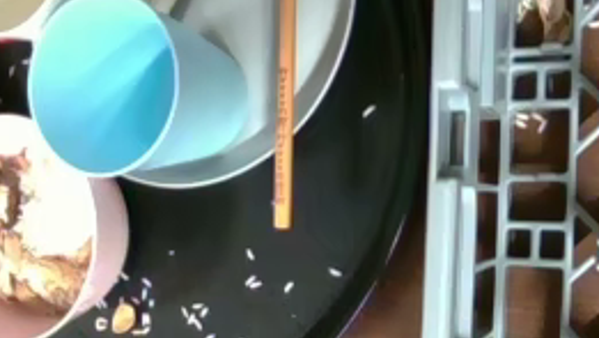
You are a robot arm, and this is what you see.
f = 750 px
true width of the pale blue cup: 9.5 cm.
